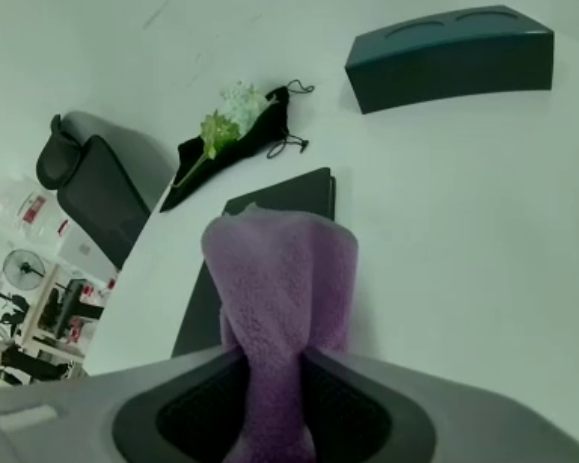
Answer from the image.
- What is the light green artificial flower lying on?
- It is lying on a black drawstring pouch.
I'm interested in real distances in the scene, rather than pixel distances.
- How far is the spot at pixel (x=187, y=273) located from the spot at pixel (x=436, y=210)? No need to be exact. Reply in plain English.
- Looks like 0.28 m.
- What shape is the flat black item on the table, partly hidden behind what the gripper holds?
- Rectangular
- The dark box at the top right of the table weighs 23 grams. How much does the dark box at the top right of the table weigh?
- 23 grams
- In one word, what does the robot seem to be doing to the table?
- Wiping
